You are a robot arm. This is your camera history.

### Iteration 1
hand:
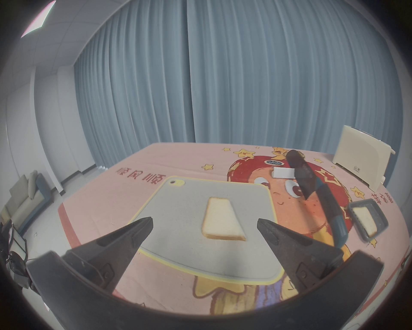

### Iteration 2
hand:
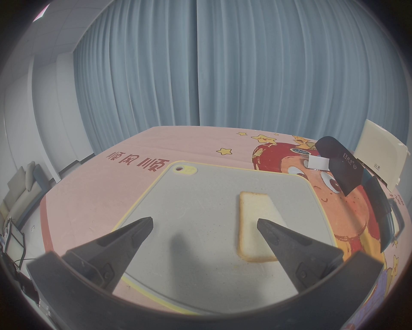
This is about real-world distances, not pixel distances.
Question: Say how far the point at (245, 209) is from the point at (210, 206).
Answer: 4.1 cm

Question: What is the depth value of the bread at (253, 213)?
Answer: 10.7 cm

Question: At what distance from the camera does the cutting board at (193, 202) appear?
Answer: 13.6 cm

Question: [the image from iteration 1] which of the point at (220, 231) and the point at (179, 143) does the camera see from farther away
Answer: the point at (179, 143)

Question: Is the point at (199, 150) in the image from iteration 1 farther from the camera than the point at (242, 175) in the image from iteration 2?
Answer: yep

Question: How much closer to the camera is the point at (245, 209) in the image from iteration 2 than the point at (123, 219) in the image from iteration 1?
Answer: 6.4 cm

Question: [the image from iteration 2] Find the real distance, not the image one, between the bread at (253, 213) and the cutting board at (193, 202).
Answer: 7.3 cm

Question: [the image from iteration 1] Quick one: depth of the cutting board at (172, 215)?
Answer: 18.7 cm

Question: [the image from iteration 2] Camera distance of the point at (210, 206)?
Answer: 12.9 cm

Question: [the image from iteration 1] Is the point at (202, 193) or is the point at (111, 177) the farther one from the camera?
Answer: the point at (111, 177)

